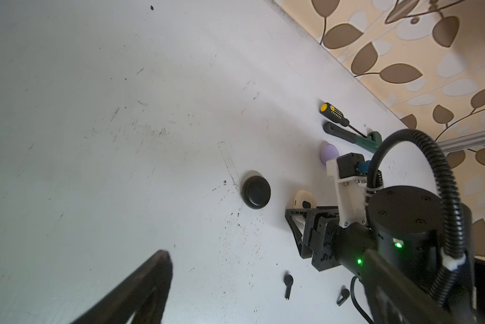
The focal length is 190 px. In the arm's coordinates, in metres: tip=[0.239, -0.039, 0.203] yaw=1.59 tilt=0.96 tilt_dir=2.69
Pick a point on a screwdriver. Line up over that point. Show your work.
Screwdriver: at (328, 110)
Where the gripper would land: (180, 242)
Error right in the image ≈ 0.278 m
Error up in the image ≈ 0.250 m
Image right, in the arm's axes = (cos(yaw), sin(yaw)) = (cos(1.59), sin(1.59)) = (-0.019, 1.000)
Image up, in the arm's axes = (-sin(yaw), cos(yaw)) = (-1.000, -0.019)
Move = error right × image right + error up × image up = 0.278 × (-0.019, 1.000) + 0.250 × (-1.000, -0.019) = (-0.255, 0.273) m
Target = tip + move = (0.239, -0.039) + (-0.255, 0.273) = (-0.016, 0.234) m
Distance to move = √((-0.255)² + 0.273²) = 0.374 m
Lined up before moving (within 0.02 m)? 0.374 ≥ 0.02, so no
